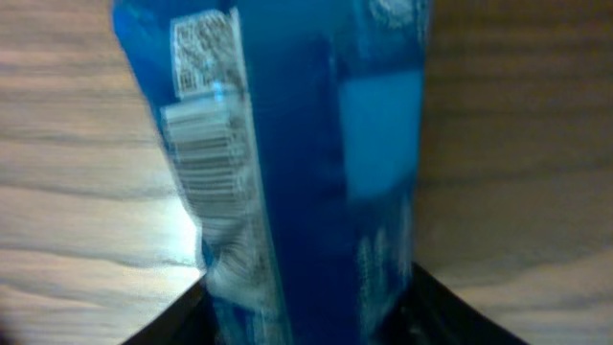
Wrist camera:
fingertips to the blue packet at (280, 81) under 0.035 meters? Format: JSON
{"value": false}

